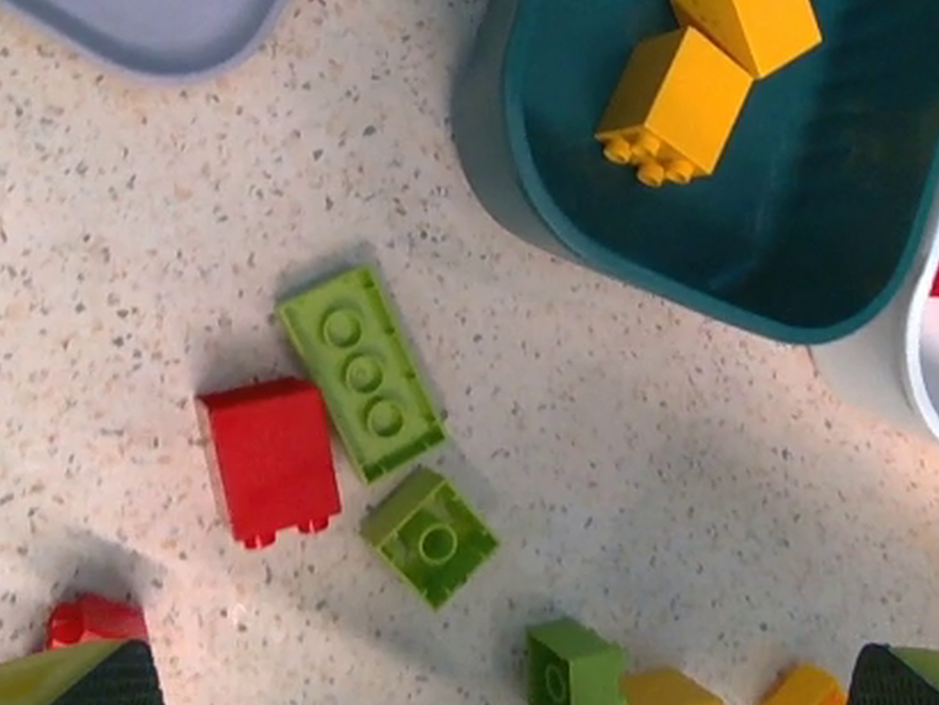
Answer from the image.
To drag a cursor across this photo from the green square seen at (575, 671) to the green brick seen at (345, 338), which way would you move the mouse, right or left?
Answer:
left
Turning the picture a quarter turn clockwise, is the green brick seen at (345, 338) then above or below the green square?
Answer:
above
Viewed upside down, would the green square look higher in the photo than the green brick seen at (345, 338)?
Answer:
yes
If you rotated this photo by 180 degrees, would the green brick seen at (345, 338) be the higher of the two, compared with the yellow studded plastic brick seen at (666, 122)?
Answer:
yes
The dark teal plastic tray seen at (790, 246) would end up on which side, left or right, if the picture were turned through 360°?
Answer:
right
